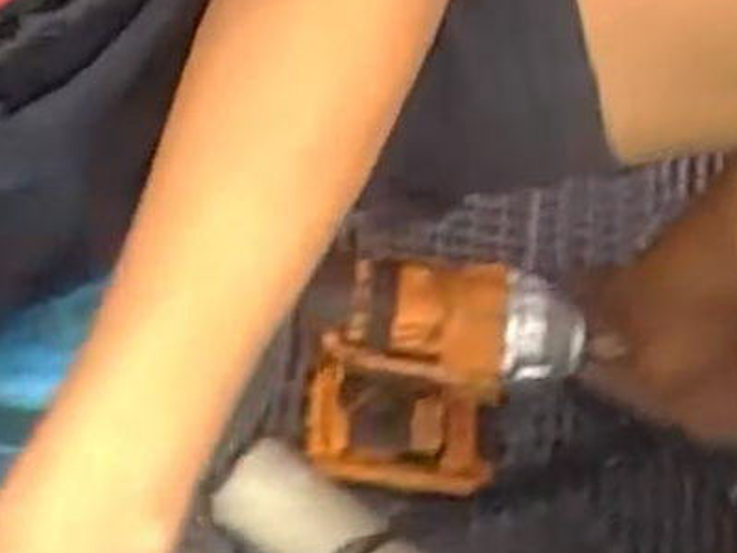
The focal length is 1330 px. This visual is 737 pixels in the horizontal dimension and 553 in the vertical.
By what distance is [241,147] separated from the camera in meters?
0.41

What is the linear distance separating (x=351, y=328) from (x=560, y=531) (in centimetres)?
26.5

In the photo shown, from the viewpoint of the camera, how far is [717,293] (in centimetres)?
64.8

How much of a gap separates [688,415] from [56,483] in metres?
0.51

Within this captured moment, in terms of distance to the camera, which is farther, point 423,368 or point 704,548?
point 704,548

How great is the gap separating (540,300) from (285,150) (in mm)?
266

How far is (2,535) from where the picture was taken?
0.39m

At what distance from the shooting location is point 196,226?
40.4 centimetres

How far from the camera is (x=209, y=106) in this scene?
0.43m

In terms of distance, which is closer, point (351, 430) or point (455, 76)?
point (455, 76)

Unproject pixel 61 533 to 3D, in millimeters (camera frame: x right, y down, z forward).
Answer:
(-89, 74, 383)

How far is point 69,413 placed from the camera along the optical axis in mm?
394

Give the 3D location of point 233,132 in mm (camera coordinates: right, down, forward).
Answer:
(-42, -45, 414)

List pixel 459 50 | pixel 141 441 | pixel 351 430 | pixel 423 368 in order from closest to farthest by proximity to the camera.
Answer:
1. pixel 141 441
2. pixel 459 50
3. pixel 423 368
4. pixel 351 430

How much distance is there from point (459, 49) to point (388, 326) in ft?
0.60

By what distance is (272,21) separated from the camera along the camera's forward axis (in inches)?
16.59

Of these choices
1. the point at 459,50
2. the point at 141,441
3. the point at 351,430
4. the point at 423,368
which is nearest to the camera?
the point at 141,441

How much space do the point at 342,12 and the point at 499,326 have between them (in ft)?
0.85

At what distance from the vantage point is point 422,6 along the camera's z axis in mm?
446

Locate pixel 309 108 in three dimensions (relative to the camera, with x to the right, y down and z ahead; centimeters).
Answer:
(-1.8, -5.2, 41.1)

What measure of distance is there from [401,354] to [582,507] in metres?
0.25

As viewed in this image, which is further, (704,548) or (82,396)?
(704,548)

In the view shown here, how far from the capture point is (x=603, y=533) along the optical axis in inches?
32.92
